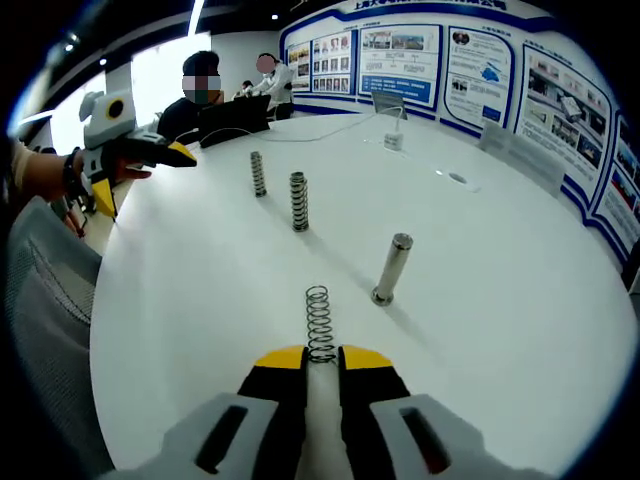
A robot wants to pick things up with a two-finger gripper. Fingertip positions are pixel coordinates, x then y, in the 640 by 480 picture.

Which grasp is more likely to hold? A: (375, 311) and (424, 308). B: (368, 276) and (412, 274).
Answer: B

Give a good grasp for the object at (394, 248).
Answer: [[356, 260], [424, 287]]

